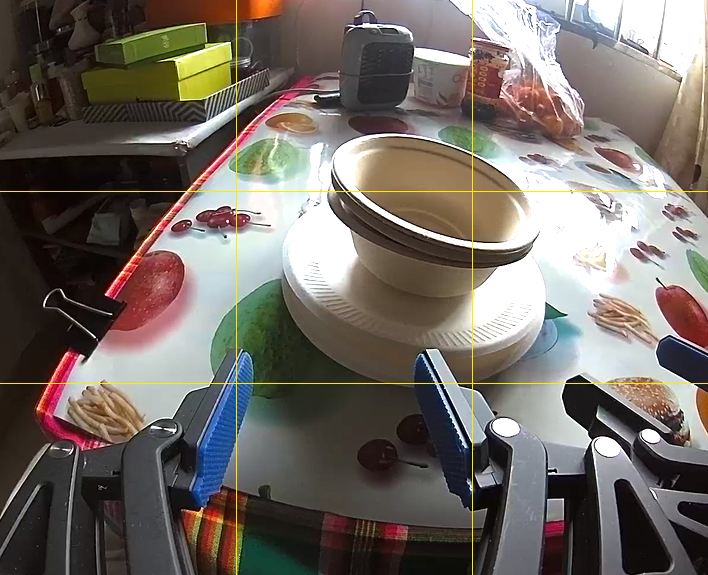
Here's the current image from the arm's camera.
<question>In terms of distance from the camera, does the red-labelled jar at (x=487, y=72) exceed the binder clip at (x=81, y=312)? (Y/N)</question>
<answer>Y</answer>
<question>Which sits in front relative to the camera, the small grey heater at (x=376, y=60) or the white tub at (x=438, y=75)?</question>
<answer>The small grey heater</answer>
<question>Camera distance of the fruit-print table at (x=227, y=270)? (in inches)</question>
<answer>Around 9.9 inches</answer>
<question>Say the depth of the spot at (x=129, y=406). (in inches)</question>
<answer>Around 6.7 inches</answer>
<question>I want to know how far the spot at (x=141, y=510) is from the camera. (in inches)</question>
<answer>Around 2.0 inches</answer>
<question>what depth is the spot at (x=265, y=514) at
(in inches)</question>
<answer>Around 5.7 inches</answer>
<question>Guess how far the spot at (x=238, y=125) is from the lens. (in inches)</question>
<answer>Around 22.9 inches</answer>
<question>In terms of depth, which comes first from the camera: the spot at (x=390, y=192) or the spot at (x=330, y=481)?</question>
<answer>The spot at (x=330, y=481)</answer>
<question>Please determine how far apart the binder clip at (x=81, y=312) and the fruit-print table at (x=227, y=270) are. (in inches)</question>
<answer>Around 4.6 inches</answer>
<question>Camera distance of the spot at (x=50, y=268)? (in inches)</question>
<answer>Around 32.5 inches</answer>
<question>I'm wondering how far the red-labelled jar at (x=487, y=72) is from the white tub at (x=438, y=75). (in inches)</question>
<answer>Around 3.4 inches</answer>
